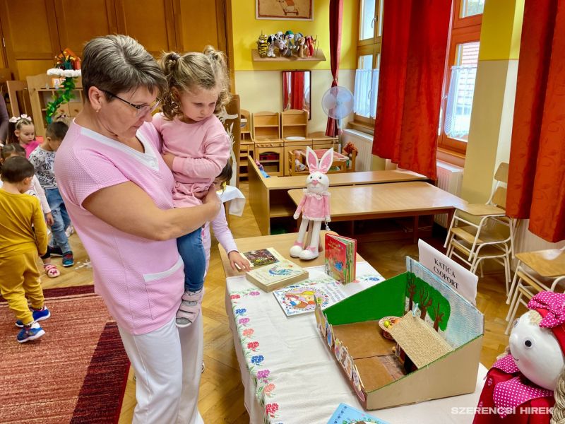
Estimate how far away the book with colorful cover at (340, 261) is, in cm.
166.0
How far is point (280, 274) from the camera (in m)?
1.711
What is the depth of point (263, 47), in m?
6.152
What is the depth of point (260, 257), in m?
1.929
